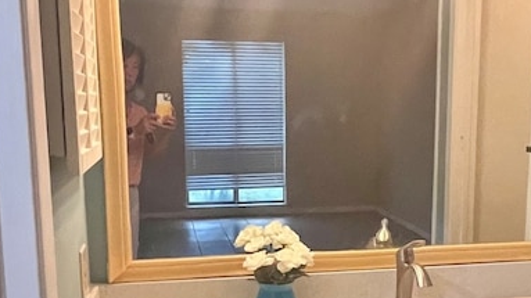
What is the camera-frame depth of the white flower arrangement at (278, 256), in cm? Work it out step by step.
Opposite edges: (236, 249), (310, 249)
Real span across the view ≈ 16.6 cm
Span in pixels = 310 − 236 = 74 px
Focal length ≈ 730 px
Depth = focal length × real span ÷ span in pixels = 730 × 16.6 ÷ 74 = 163.8 cm
